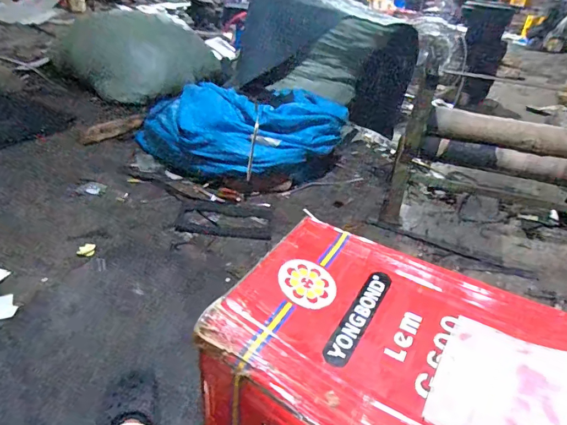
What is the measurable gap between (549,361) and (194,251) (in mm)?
867

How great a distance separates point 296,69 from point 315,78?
78mm

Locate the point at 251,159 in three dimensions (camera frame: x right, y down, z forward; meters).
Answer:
(-0.100, -0.165, 1.338)

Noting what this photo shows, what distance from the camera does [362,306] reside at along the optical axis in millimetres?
470

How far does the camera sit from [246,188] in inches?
53.66

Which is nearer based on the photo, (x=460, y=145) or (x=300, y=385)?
(x=300, y=385)

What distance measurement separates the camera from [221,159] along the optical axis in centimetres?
138.0

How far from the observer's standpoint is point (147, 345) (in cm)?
90.9

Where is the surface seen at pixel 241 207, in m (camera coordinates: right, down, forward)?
(-0.132, -0.015, 1.351)

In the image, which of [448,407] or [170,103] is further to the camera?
[170,103]

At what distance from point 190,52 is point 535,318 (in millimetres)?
2055

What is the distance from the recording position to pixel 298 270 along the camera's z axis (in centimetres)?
48.9

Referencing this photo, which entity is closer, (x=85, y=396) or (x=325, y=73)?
(x=85, y=396)

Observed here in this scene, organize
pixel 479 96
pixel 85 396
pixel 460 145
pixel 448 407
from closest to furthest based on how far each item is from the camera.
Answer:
pixel 448 407 → pixel 85 396 → pixel 460 145 → pixel 479 96

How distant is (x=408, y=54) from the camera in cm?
167.5

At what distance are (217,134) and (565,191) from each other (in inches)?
42.67

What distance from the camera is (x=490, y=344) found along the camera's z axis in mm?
430

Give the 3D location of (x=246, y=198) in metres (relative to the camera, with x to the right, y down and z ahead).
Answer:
(-0.117, -0.045, 1.370)

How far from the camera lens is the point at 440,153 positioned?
1301 millimetres

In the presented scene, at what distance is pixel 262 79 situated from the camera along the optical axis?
1.662 m

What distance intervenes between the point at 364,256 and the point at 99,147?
53.17 inches

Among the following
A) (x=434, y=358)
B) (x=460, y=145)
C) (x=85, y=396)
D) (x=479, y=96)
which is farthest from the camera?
(x=479, y=96)

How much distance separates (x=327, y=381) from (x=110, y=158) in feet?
4.780
